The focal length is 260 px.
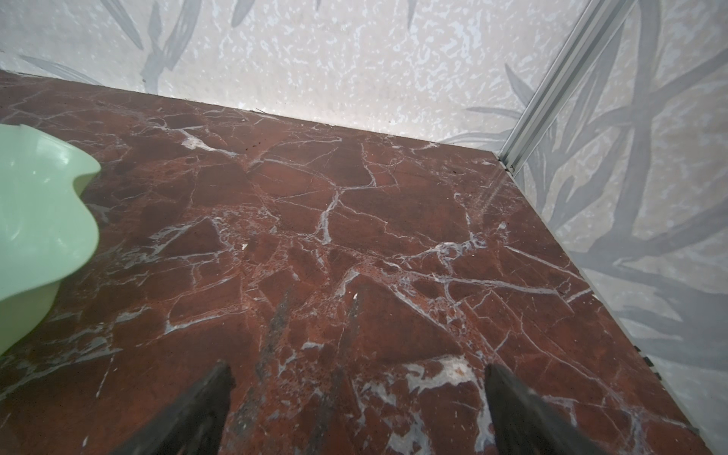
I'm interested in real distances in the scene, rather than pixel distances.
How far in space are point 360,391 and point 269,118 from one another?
348 millimetres

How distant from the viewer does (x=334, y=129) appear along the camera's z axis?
38.4 cm

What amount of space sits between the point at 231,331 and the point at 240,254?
2.44 inches

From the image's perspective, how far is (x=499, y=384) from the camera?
0.277ft

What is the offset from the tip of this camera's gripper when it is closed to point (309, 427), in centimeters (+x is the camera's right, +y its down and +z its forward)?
(-2.5, 5.5, 5.1)

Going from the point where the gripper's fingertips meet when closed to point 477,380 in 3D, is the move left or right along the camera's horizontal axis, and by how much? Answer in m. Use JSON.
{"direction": "right", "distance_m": 0.087}

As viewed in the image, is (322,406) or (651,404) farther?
(651,404)

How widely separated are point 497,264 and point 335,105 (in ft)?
1.06

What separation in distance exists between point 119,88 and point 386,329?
50.5cm

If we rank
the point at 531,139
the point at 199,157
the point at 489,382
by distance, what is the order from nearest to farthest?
the point at 489,382 < the point at 199,157 < the point at 531,139

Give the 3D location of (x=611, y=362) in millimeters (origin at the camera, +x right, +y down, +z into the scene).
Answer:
(210, 102, 209)

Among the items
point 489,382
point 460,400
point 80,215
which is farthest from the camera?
point 460,400

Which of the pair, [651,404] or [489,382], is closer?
[489,382]

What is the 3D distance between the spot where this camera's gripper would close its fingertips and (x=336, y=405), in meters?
0.08

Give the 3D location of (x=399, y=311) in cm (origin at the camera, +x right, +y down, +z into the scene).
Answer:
(3.5, 6.1, 20.4)

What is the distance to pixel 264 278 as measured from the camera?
0.663ft

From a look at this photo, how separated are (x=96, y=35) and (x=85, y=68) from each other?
5.3 centimetres

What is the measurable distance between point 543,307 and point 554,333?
23 mm

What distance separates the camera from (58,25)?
33.8cm

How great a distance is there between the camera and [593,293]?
257mm

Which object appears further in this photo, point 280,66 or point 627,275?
point 280,66

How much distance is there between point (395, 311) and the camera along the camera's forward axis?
20.4 centimetres

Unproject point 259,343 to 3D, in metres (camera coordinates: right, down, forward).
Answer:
(-0.063, 0.071, 0.170)

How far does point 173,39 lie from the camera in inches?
13.87

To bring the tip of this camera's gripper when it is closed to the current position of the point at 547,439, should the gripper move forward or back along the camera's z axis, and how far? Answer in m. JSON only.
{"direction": "back", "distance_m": 0.031}

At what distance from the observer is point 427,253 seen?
0.829 feet

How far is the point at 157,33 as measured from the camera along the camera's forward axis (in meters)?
0.35
